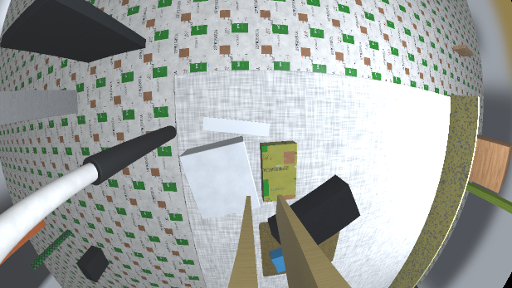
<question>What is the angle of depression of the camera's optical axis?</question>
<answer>about 76 deg</answer>
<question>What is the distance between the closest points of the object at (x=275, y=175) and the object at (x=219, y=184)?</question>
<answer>about 1.1 centimetres</answer>
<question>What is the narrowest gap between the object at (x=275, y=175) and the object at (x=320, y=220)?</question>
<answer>about 3.2 centimetres</answer>
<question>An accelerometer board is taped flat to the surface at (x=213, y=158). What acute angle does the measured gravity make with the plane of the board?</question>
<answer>about 90 deg</answer>
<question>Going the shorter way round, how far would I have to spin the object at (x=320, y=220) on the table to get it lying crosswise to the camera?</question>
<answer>about 33 deg</answer>
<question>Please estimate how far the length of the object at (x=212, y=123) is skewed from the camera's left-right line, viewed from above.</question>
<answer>about 7 deg</answer>
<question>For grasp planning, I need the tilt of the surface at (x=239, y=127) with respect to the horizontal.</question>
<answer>about 0 deg</answer>
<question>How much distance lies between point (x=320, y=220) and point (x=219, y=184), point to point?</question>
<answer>about 26.7 centimetres</answer>
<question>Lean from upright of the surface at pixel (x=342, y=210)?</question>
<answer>about 90 deg</answer>
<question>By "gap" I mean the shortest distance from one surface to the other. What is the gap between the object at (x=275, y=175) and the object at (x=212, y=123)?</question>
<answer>about 1.4 centimetres</answer>
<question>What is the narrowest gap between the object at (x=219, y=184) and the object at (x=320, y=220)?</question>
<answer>about 8.3 centimetres</answer>
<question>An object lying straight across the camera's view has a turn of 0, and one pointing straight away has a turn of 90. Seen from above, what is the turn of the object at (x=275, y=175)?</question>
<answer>about 87 deg</answer>
